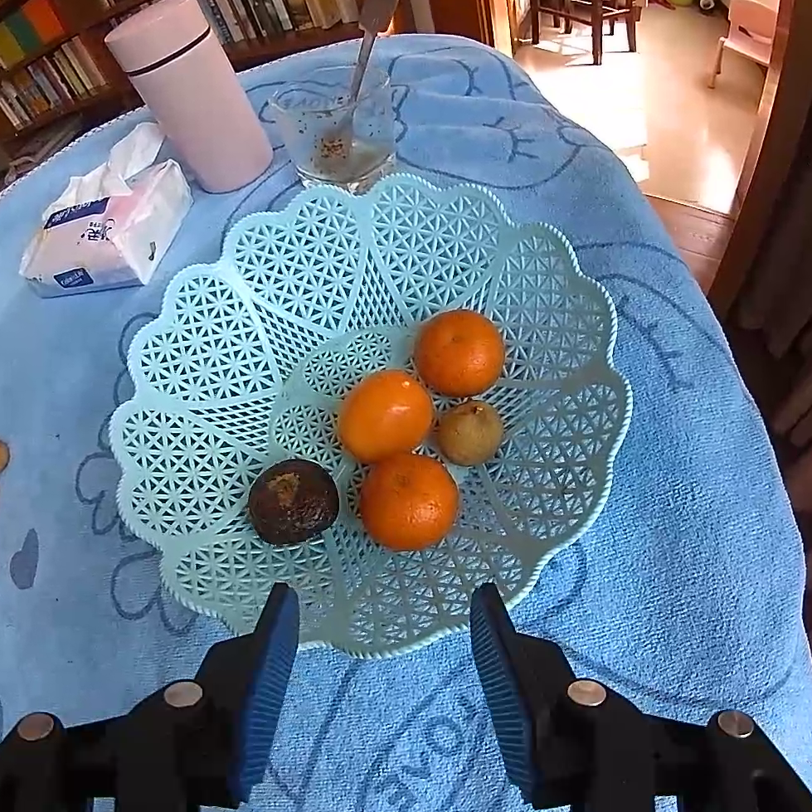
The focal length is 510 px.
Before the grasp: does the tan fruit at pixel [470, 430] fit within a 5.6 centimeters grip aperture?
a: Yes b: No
a
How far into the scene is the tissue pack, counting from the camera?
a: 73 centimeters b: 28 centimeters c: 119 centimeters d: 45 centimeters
b
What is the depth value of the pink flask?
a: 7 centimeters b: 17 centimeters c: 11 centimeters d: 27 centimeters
d
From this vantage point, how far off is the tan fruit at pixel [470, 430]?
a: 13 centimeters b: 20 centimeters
b
